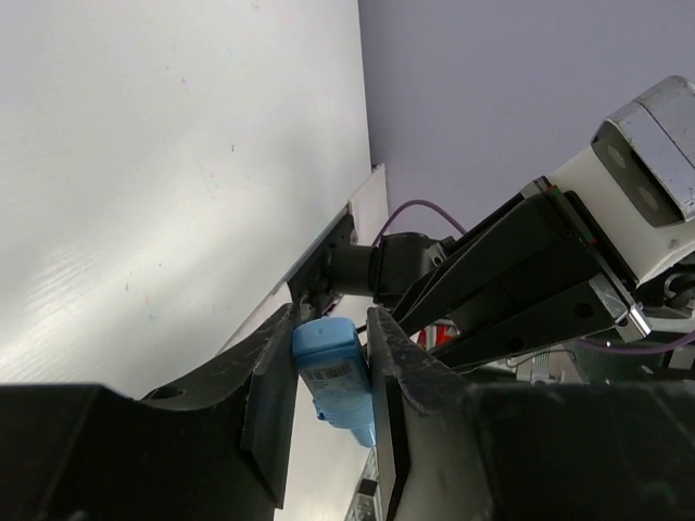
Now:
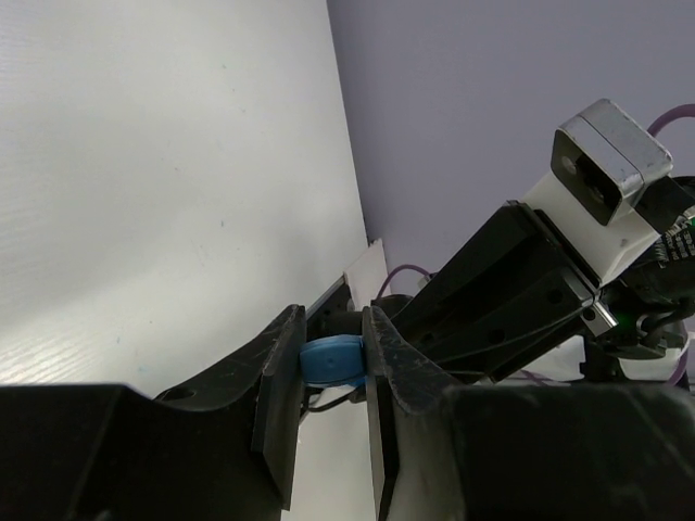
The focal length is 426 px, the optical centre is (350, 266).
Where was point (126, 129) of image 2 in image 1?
[124, 25]
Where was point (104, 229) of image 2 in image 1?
[105, 157]
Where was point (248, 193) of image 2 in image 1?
[259, 112]
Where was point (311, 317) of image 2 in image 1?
[315, 253]
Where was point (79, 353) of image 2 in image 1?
[86, 305]
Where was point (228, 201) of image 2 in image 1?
[239, 121]
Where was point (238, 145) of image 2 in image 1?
[249, 53]
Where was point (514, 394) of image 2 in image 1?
on the gripper
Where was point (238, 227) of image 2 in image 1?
[248, 152]
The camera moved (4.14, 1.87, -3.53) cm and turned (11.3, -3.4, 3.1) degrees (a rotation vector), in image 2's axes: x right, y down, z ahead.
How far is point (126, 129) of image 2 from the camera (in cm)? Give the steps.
In image 1: (124, 25)
Lens distortion: small
Without the rotation = (124, 25) rotated by (-11.3, 3.4, -3.1) degrees = (163, 141)
Parallax in x = 163 - 126 = 37 px
Pixels from centre = 163 - 350 = -187 px
Depth = (focal length * move right - pixels from centre * move ahead) / parallax = (426 * 4.14 - (-187) * (-3.53)) / 37 = (1763.64 - 660.11) / 37 = 1103.53 / 37 = 29.8 cm
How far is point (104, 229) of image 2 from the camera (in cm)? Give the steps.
In image 1: (105, 157)
Lens distortion: small
Without the rotation = (105, 157) rotated by (-11.3, 3.4, -3.1) degrees = (141, 257)
Parallax in x = 141 - 104 = 37 px
Pixels from centre = 141 - 350 = -209 px
Depth = (focal length * move right - pixels from centre * move ahead) / parallax = (426 * 4.14 - (-209) * (-3.53)) / 37 = (1763.64 - 737.77) / 37 = 1025.87 / 37 = 27.7 cm
